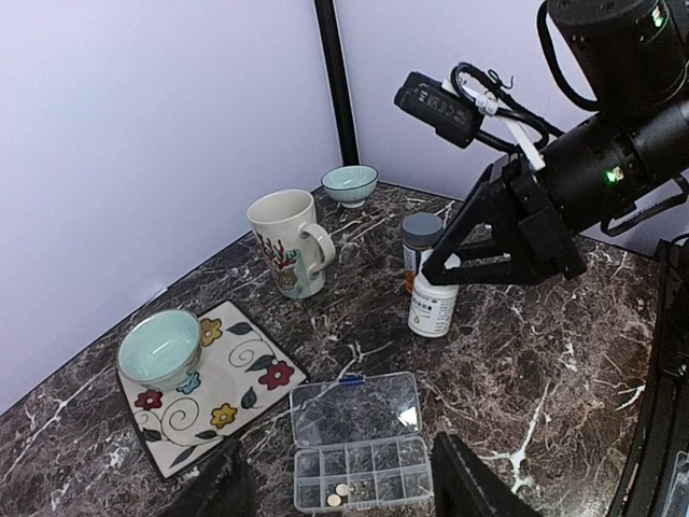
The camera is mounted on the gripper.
Operator: How far off is the point at x=353, y=263 from whoever took this picture?
A) 23.1 inches
B) 41.5 inches
Robot: A
Operator: How far off is the point at x=32, y=173 from whoever took this picture?
A) 30.1 inches
B) 16.3 inches
Robot: B
Operator: How far off is the point at x=269, y=239 from whoever took this picture?
A) 34.6 inches
B) 10.0 inches
C) 18.6 inches
D) 5.3 inches
Robot: C
Operator: How far off is the pills near x=339, y=491 from whoever took this picture?
A) 11.8 inches
B) 6.3 inches
Robot: A
Operator: How far off is the point at x=559, y=119 from whoever took this picture?
A) 6.6 inches
B) 20.7 inches
C) 11.7 inches
D) 3.8 inches
Robot: B
Operator: How far off is the point at x=484, y=307 from whoever took this picture?
A) 18.2 inches
B) 56.5 inches
C) 32.1 inches
Robot: A
